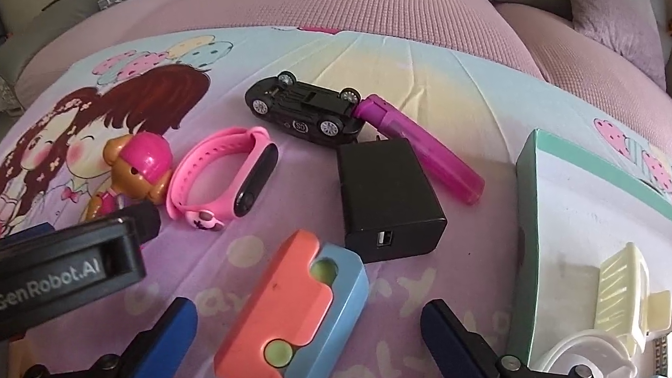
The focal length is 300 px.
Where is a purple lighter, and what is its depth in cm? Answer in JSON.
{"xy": [421, 150], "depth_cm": 14.0}
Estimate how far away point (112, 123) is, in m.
0.205
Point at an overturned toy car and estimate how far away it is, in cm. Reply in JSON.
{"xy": [306, 107], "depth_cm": 15.7}
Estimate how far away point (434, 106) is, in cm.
18.0
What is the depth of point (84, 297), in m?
0.062
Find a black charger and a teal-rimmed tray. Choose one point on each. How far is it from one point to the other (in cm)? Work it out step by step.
Black charger: at (390, 195), depth ~ 11.7 cm
Teal-rimmed tray: at (529, 215), depth ~ 11.0 cm
Difference in the image plane ~ 7.1 cm
Depth difference = 11.7 - 11.0 = 0.7 cm
Distance = sqrt(difference in the image plane**2 + depth difference**2) = sqrt(7.1**2 + 0.7**2) = 7.1 cm
